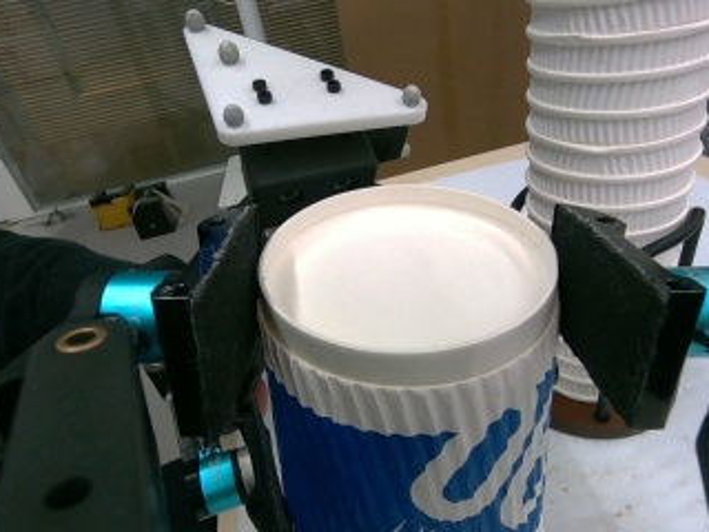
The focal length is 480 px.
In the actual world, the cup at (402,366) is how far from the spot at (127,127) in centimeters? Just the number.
276.4
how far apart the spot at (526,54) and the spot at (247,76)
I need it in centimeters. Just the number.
195.2
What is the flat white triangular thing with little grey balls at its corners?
It looks like a plate holding tracking markers, mounted on a black bracket.
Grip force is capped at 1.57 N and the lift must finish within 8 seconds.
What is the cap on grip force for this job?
1.57 N
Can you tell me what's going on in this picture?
A gripper with black pads is around a blue and white ribbed cup or stack of cups, with a tall stack of white ribbed cups behind it on a pale table.
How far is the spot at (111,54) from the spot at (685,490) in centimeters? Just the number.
268.0
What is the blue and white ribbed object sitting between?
Two black gripper pads.
